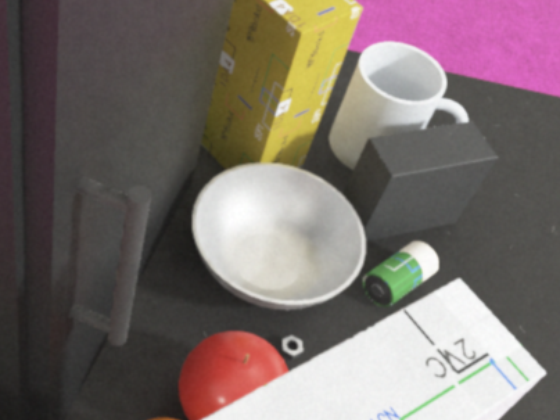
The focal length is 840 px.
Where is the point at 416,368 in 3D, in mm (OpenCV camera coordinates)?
(55, 64, 342)

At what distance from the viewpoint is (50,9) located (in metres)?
0.28

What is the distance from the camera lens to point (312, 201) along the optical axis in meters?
0.75

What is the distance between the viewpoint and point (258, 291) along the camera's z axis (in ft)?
2.31

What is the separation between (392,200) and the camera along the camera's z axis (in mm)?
732

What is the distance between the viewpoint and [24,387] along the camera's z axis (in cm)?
50.0

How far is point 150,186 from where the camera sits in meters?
0.57

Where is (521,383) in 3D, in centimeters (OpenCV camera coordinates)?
(9.8, 7.1, 35.0)

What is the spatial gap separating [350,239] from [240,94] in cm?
15.5

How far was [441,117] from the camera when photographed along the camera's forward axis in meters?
0.91

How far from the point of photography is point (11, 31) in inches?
11.31

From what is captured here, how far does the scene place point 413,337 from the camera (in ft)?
1.15

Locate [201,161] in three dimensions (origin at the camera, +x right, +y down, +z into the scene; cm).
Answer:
(-7.4, -4.6, 78.9)
